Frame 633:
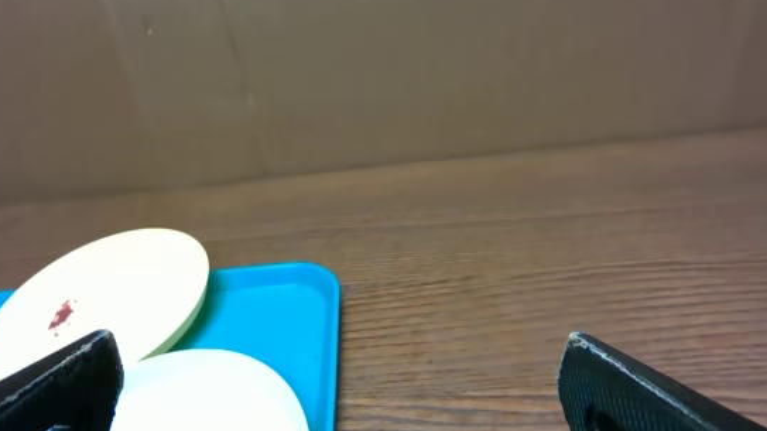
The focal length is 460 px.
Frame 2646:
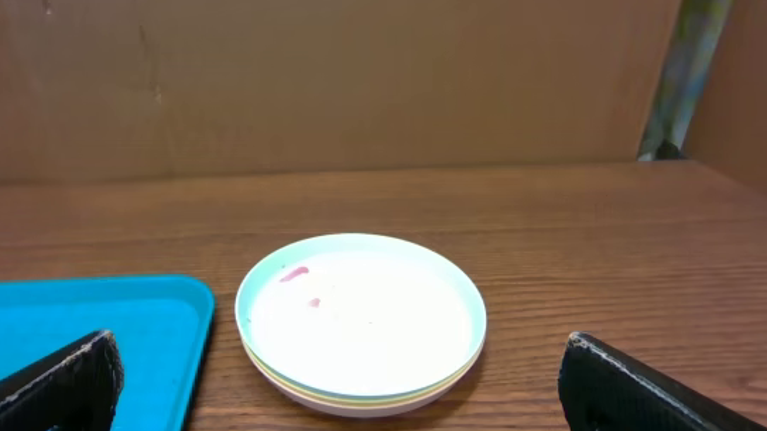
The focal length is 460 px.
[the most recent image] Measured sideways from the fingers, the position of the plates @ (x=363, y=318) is 2 centimeters right.
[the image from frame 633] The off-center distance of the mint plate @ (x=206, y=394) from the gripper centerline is 9 centimeters left.
